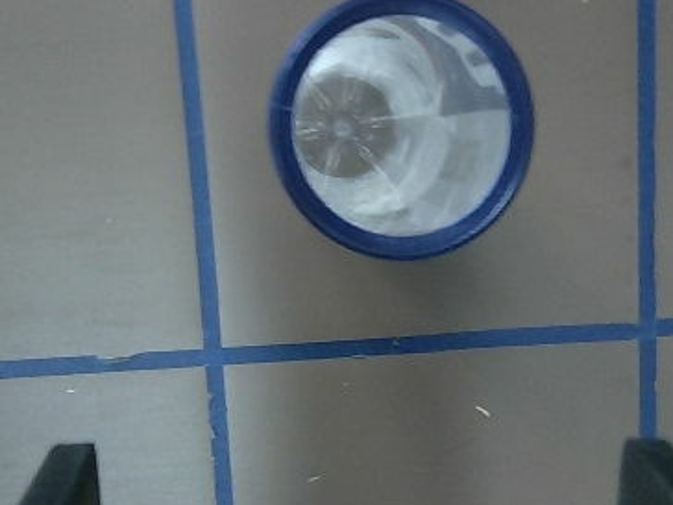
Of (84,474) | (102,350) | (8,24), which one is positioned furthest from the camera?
(102,350)

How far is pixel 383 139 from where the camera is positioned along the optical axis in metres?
0.46

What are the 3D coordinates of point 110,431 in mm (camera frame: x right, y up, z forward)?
(-125, -99, 472)

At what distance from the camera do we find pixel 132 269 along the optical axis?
0.46m

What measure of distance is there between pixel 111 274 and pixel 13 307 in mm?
56

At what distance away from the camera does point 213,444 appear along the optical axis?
1.564ft

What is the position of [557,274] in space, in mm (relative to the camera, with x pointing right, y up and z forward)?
(120, -12, 476)

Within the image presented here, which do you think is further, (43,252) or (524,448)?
(524,448)

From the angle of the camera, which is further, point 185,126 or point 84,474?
point 185,126

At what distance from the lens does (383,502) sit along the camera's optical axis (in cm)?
48.9

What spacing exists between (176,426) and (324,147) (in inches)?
6.81

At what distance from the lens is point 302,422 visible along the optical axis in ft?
1.57

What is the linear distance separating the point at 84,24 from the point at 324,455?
0.868ft

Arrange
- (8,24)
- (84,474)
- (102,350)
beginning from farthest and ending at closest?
(102,350)
(8,24)
(84,474)

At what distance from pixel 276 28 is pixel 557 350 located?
231 millimetres

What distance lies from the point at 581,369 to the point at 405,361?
98 mm

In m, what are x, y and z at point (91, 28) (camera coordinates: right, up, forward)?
(-0.126, 0.115, 0.439)

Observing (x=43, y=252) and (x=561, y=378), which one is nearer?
(x=43, y=252)

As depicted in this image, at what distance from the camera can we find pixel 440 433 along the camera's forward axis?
485mm

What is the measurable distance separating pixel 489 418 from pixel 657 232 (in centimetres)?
13.7

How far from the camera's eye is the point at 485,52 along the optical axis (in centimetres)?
25.5

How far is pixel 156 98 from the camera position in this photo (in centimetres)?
44.6

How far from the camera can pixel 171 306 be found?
463mm
